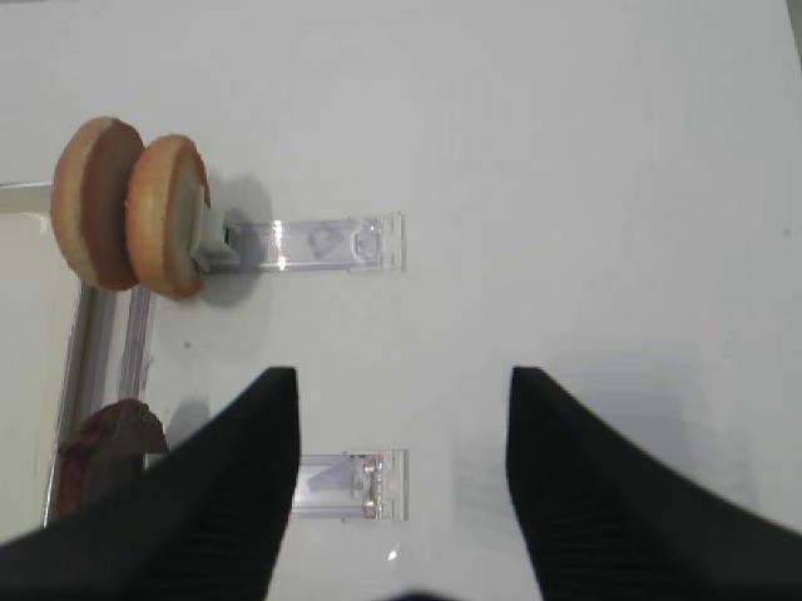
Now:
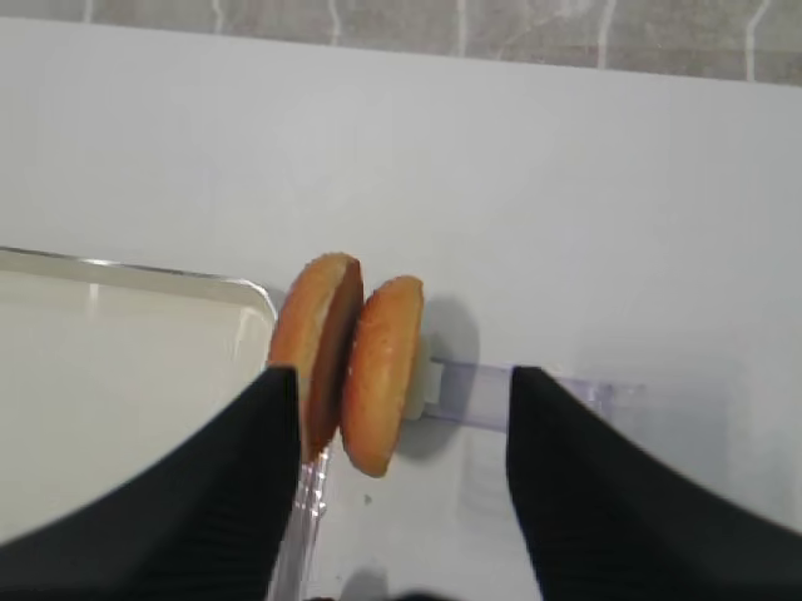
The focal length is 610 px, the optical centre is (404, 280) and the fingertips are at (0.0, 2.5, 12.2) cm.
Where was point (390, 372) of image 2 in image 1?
[153, 194]
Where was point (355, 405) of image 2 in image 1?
[129, 224]
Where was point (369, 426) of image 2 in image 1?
[140, 236]
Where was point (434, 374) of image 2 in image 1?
[213, 217]
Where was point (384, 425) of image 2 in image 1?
[151, 232]
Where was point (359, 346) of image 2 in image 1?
[129, 181]
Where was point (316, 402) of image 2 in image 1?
[93, 224]
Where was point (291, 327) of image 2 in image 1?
[62, 163]
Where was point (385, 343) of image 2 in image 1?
[146, 170]
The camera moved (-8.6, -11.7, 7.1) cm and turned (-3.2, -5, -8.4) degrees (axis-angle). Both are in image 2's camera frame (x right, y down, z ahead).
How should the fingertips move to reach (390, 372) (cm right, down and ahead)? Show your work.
In image 1: (153, 194)
Lens distortion: small
With the camera's turn undone = (153, 194) rotated by (3.2, 5, 8.4) degrees = (228, 131)
Disparity in y = 131 - 372 = -241 px
Pixels from centre = 131 - 280 = -149 px
Depth = (focal length * move down - pixels from centre * move ahead) / disparity = (610 * (-11.7) - (-149) * 7.1) / (-241) = (-7137 - (-1057.9)) / (-241) = -6079.1 / (-241) = 25.2 cm
Right of the camera = (x - centre x) * depth / focal length = (390 - 404) * 25.2 / 610 = -0.6 cm
Down from the camera = (y - centre y) * depth / focal length = (372 - 280) * 25.2 / 610 = 3.8 cm
Offset = (right, down, depth) - fingertips = (-0.6, 3.8, 25.2) - (0.0, 2.5, 12.2) = (-0.6, 1.3, 13.0) cm
Between the fingers? no
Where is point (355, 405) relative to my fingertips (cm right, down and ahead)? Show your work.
In image 1: (129, 224)
Lens distortion: small
With the camera's turn undone = (129, 224) rotated by (3.2, 5, 8.4) degrees = (202, 157)
Disparity in y = 157 - 405 = -248 px
Pixels from centre = 157 - 280 = -123 px
Depth = (focal length * move down - pixels from centre * move ahead) / disparity = (610 * (-11.7) - (-123) * 7.1) / (-248) = (-7137 - (-873.3)) / (-248) = -6263.7 / (-248) = 25.3 cm
Right of the camera = (x - centre x) * depth / focal length = (355 - 404) * 25.3 / 610 = -2.0 cm
Down from the camera = (y - centre y) * depth / focal length = (405 - 280) * 25.3 / 610 = 5.2 cm
Offset = (right, down, depth) - fingertips = (-2.0, 5.2, 25.3) - (0.0, 2.5, 12.2) = (-2.0, 2.7, 13.1) cm
Between the fingers? no
